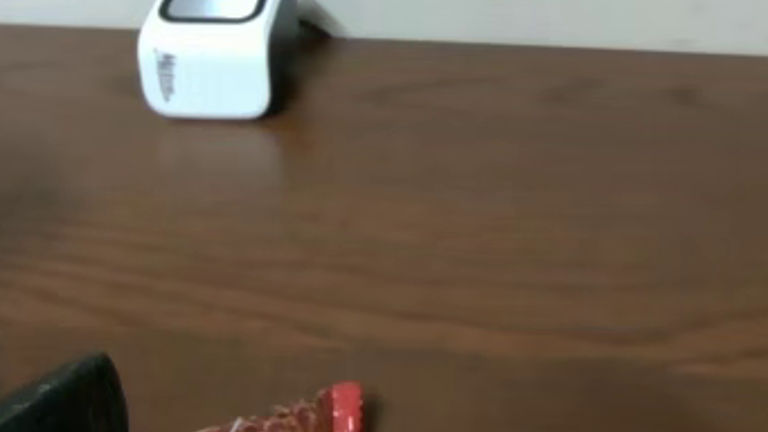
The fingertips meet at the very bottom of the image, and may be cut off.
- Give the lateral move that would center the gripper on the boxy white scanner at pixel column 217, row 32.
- left by 6.8 inches
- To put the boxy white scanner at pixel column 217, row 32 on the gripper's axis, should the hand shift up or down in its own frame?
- down
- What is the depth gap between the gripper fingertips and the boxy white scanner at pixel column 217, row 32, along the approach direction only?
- 15.2 inches
